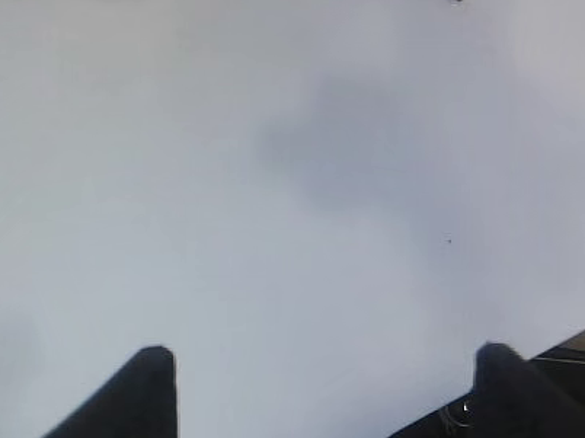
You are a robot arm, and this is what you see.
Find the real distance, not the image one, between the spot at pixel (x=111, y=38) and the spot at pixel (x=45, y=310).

14.1 cm

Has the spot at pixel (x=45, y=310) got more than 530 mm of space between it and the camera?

No

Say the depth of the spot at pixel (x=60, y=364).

33.7 cm

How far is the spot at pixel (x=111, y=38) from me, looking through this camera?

37.2 cm

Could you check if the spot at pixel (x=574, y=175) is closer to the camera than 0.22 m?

No

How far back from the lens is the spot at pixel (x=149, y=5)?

37.7 cm

